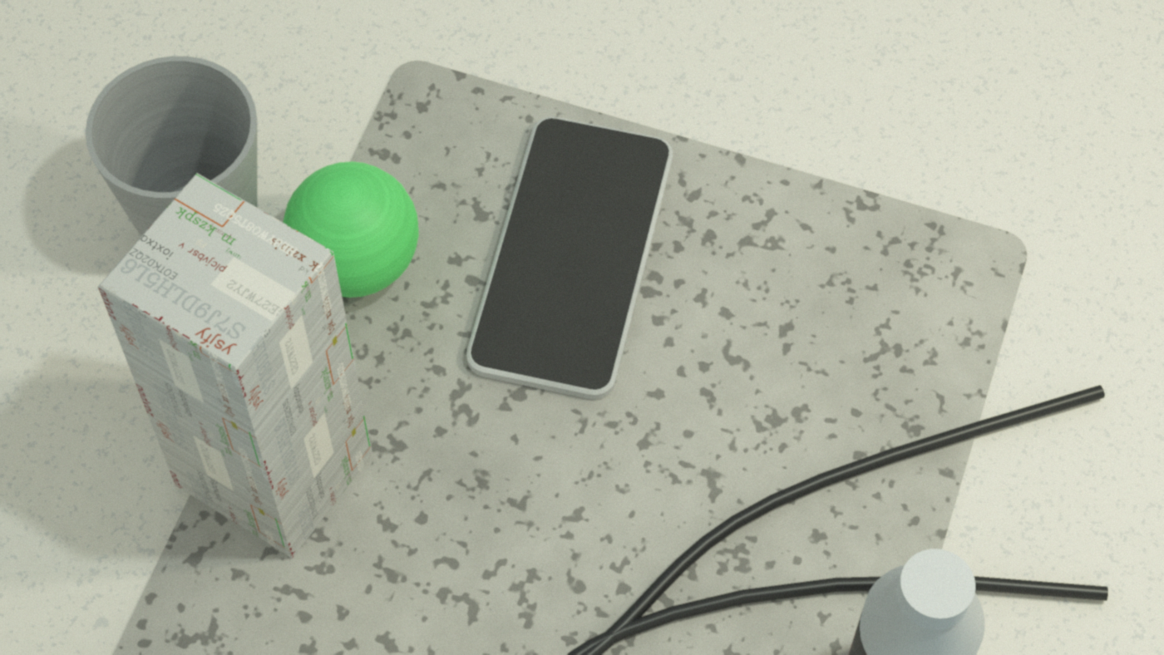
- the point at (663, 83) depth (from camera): 1148 millimetres
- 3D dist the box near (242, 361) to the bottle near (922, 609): 288 millimetres
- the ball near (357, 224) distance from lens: 1030 millimetres
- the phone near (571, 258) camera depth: 1084 millimetres
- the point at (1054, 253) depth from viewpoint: 1097 millimetres
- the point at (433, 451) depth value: 1042 millimetres
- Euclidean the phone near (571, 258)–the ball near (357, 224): 116 millimetres
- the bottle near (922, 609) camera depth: 864 millimetres
